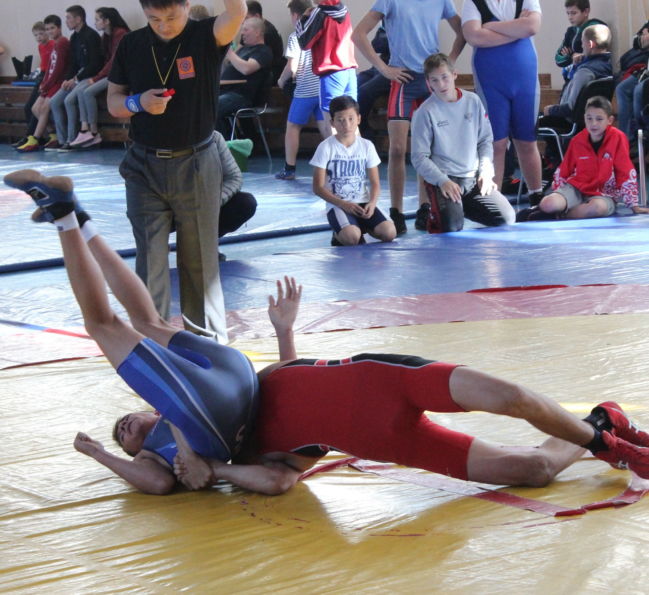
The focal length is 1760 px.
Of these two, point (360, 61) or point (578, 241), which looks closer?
point (578, 241)

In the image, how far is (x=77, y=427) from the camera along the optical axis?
17.0 feet

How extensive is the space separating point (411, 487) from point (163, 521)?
2.00 ft

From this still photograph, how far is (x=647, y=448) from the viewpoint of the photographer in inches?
155

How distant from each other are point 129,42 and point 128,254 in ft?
11.3

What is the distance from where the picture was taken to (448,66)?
34.0ft

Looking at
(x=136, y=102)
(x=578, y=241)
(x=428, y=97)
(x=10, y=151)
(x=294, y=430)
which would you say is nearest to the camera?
(x=294, y=430)

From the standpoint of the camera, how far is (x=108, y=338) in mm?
4400

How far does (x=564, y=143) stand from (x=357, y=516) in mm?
9907

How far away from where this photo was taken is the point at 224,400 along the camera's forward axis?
4192 mm

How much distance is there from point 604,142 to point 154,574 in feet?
25.7

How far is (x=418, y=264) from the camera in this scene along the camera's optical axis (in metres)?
8.83

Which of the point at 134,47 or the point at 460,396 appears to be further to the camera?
the point at 134,47

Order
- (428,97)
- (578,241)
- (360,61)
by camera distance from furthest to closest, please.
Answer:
(360,61)
(428,97)
(578,241)

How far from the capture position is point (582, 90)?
514 inches

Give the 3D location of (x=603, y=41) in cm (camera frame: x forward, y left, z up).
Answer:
(1370, -217, 199)

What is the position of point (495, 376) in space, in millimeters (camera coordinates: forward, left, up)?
(3680, -357, -166)

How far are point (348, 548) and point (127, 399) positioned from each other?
2.20 m

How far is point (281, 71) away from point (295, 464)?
1520 cm

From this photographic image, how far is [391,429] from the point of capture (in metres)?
3.93

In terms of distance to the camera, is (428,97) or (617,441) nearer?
(617,441)

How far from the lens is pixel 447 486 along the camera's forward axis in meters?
4.17

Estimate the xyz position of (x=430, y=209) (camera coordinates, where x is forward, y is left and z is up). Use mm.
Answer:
(10687, -644, 534)
